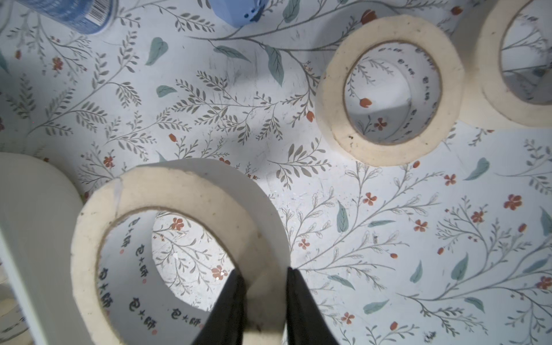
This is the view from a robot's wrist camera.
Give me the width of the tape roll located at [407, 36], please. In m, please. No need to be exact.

approximately 0.12 metres

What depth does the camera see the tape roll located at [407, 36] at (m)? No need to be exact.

approximately 0.16 metres

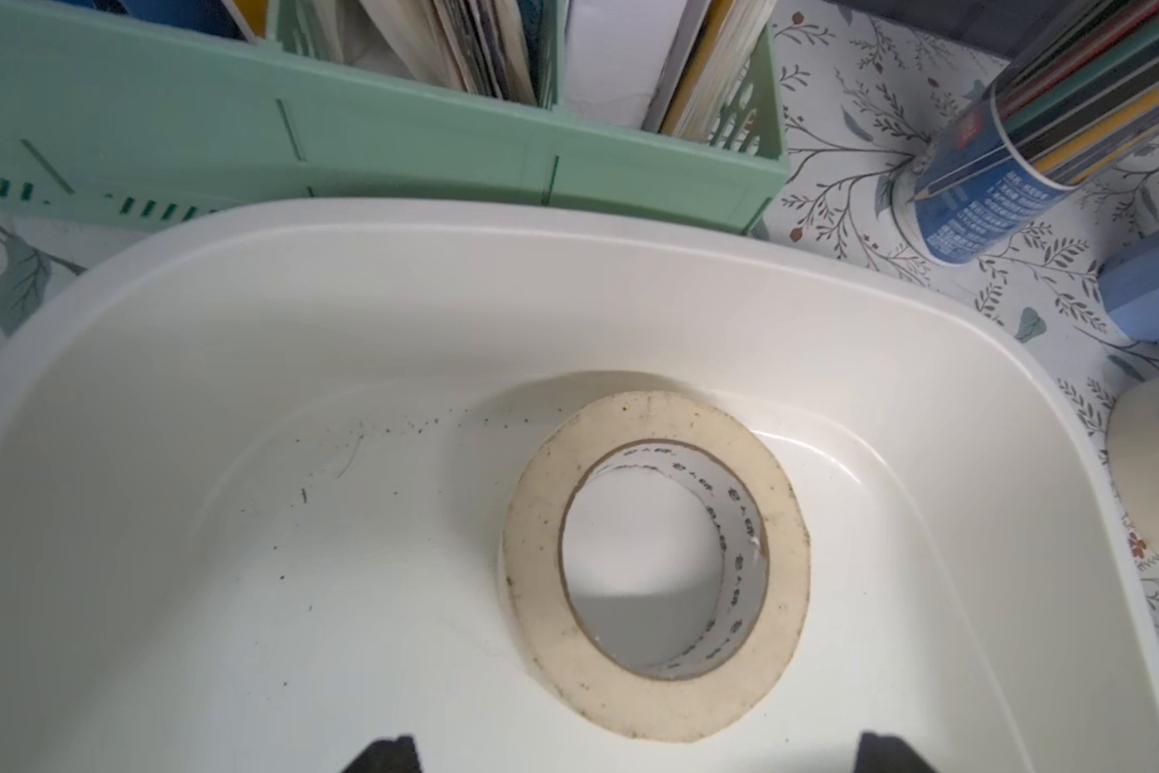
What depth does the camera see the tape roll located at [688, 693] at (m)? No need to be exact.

approximately 0.19 metres

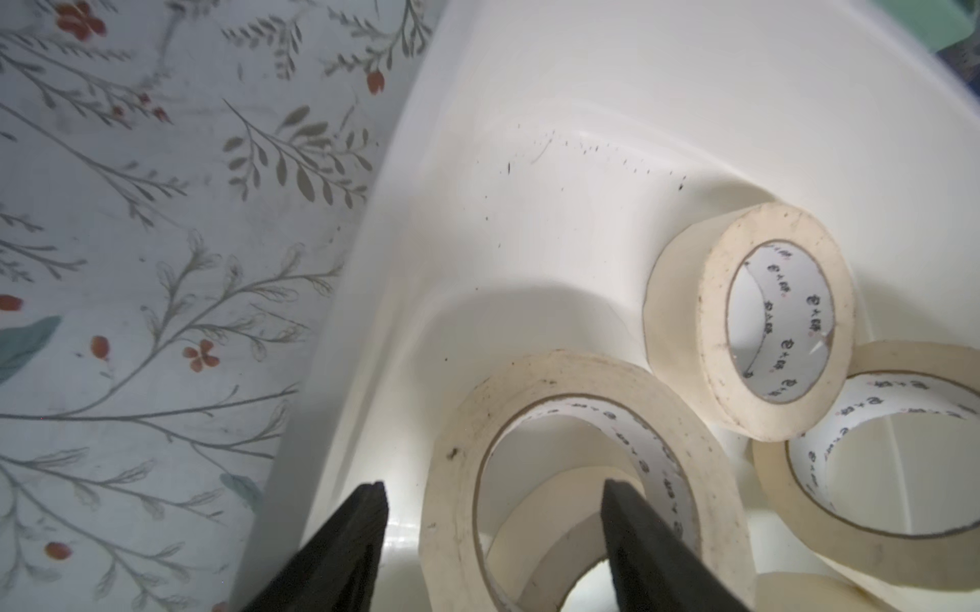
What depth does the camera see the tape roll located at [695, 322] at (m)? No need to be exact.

approximately 0.17 metres

